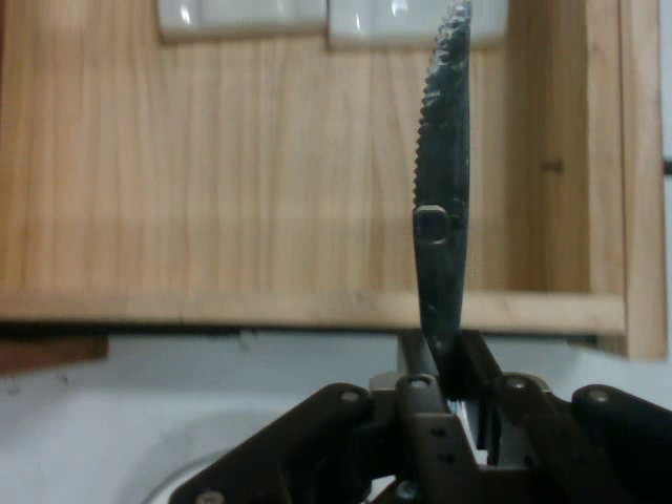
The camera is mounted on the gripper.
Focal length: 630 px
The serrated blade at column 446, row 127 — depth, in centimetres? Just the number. 16.9
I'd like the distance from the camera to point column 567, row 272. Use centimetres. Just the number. 32.0
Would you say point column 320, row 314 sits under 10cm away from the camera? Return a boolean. false
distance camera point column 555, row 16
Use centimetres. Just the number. 35.8
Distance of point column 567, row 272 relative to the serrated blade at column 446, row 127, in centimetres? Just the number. 17.9
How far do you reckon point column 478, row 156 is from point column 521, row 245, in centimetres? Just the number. 6.0
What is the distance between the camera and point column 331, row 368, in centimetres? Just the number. 39.3
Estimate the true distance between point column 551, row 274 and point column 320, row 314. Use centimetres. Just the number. 13.4
